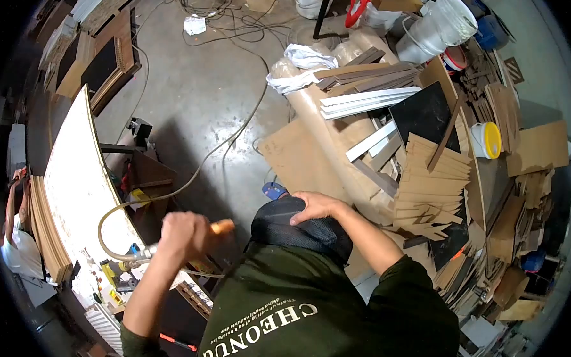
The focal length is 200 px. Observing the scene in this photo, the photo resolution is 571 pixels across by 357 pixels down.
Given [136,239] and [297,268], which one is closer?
[297,268]

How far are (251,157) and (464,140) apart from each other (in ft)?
4.47

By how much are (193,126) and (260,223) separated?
3.479 feet

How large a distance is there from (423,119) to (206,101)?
51.98 inches

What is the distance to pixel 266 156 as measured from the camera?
3.908ft

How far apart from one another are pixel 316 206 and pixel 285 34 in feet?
4.38

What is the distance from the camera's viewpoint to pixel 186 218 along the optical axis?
287mm

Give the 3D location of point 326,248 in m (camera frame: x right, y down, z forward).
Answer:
(0.089, 0.156, 0.416)

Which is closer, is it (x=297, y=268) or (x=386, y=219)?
(x=297, y=268)

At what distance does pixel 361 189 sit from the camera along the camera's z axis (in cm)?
98.3

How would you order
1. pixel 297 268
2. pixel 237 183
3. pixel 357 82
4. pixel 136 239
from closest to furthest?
1. pixel 297 268
2. pixel 136 239
3. pixel 357 82
4. pixel 237 183

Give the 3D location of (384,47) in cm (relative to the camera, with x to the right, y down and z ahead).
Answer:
(65.0, -86.0, 96.9)

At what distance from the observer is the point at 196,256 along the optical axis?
26.7cm

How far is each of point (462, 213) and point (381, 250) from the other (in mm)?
1150

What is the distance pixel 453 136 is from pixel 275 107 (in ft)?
3.60

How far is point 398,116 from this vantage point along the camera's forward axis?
2.441 feet

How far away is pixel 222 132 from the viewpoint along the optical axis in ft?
4.07

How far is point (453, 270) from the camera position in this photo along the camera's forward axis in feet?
4.16

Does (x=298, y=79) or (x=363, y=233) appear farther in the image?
(x=298, y=79)

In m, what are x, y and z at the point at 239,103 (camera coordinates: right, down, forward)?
(-0.314, -0.496, 1.227)

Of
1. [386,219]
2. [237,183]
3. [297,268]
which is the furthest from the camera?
[237,183]

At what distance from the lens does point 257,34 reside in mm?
1164

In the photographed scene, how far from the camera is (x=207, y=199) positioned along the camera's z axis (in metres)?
1.25
